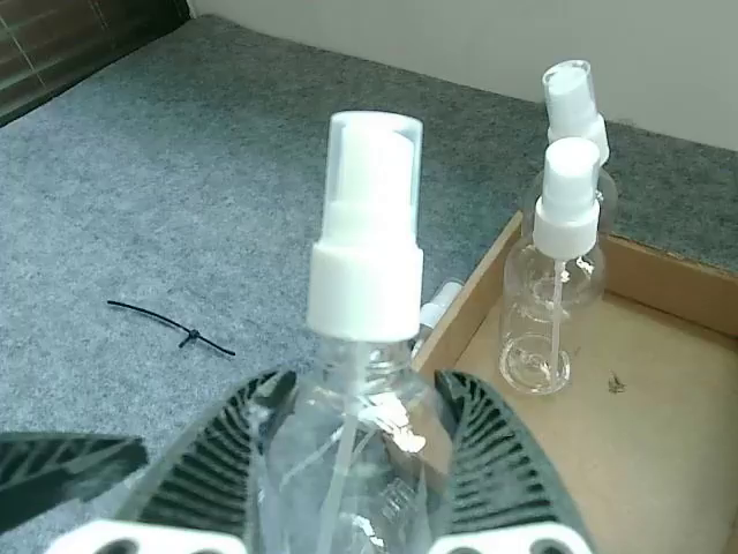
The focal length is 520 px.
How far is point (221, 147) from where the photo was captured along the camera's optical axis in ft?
1.478

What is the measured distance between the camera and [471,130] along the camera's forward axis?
16.49 inches

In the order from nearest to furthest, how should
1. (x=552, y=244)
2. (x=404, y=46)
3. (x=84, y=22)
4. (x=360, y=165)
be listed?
1. (x=360, y=165)
2. (x=552, y=244)
3. (x=404, y=46)
4. (x=84, y=22)

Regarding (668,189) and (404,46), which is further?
(404,46)

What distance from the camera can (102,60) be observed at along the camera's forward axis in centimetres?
58.6

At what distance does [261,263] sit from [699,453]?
273 mm

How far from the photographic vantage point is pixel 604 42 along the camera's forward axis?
1.215 ft

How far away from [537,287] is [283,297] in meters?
0.176

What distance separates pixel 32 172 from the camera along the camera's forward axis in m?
0.465

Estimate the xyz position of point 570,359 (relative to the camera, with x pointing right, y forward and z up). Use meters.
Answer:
(0.092, 0.256, -0.040)

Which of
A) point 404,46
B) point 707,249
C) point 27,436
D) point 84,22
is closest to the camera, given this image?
point 27,436

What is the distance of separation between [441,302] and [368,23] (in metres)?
0.319

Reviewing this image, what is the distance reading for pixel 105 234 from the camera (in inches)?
15.65

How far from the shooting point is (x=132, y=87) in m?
0.539

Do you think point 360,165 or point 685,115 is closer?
point 360,165

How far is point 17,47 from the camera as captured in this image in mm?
522

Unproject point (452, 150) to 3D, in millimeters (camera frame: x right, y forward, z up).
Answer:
(55, 407, 99)

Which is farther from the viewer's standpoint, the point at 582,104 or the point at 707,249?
the point at 707,249

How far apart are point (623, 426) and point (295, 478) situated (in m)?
0.209

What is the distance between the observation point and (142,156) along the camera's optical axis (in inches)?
17.97

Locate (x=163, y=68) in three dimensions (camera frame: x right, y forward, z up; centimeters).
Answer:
(-23.2, 55.4, 22.2)

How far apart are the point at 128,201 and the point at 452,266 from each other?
0.269m

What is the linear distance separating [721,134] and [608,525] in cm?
28.4
